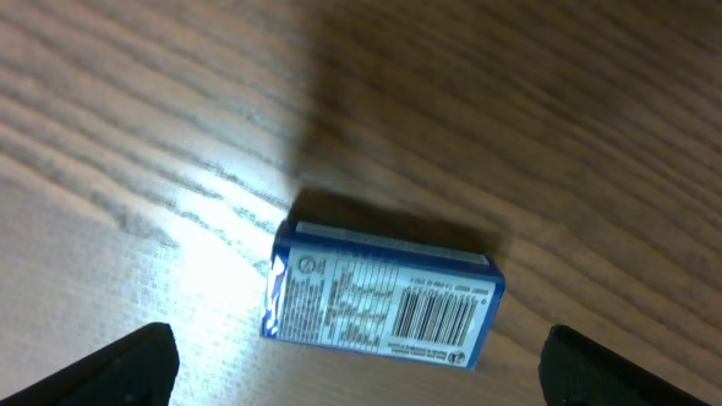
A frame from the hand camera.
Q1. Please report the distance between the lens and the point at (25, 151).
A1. 137 mm

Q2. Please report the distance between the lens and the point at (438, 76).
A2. 129 mm

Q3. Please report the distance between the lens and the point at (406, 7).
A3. 123 mm

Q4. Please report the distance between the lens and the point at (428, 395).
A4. 170 mm

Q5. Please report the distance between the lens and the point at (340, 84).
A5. 130 mm

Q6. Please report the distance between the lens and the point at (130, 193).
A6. 142 mm

